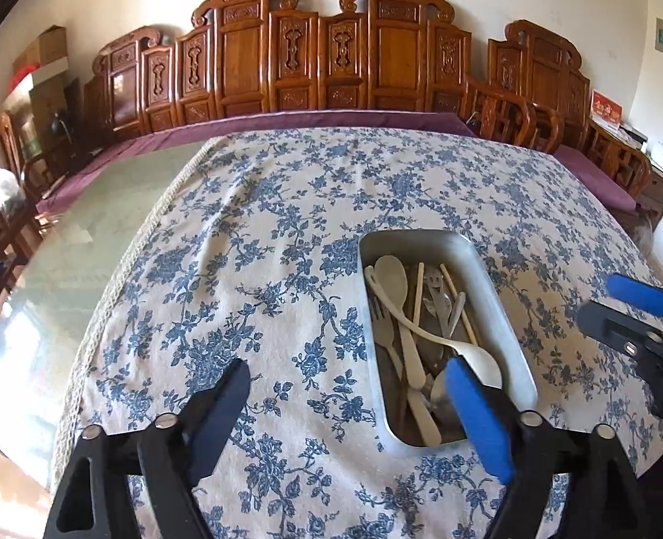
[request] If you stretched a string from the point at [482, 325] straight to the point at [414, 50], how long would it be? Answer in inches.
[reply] 51.4 in.
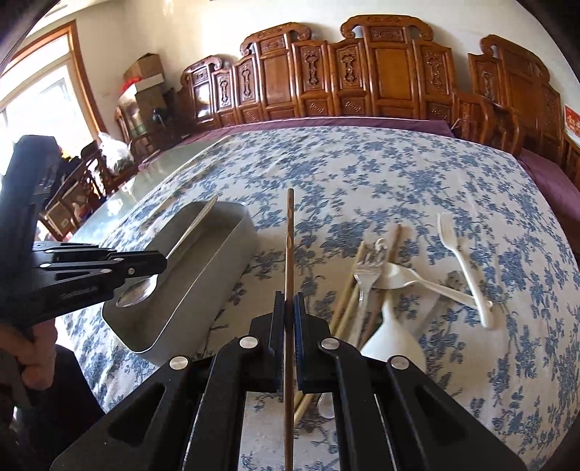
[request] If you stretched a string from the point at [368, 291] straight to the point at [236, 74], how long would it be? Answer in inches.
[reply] 66.5 in.
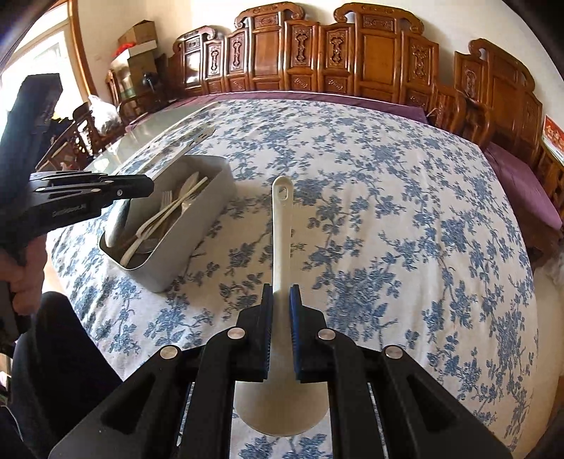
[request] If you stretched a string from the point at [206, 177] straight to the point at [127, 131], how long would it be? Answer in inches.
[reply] 64.6 in.
